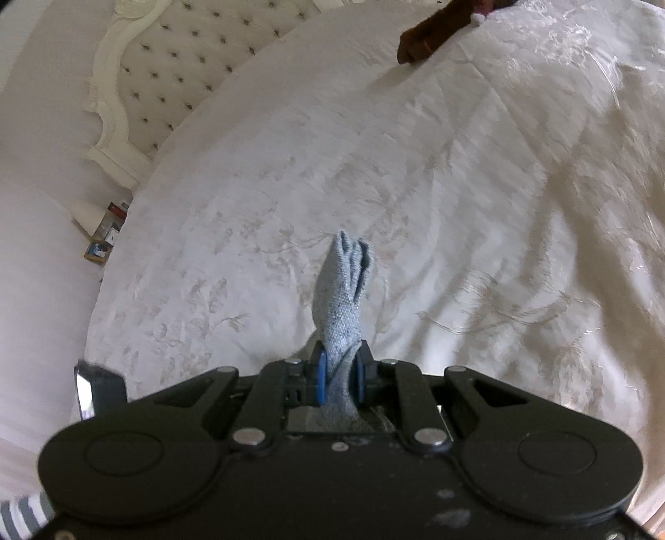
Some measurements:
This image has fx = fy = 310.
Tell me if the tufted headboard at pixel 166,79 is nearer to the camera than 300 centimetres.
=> yes
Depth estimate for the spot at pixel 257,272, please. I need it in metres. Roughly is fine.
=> 0.45 metres
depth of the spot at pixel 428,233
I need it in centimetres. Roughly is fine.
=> 30 centimetres
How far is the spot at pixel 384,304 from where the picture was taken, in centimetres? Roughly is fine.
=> 30 centimetres
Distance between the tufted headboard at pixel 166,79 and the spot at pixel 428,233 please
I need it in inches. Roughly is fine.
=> 71 inches
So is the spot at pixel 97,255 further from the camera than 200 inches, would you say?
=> no
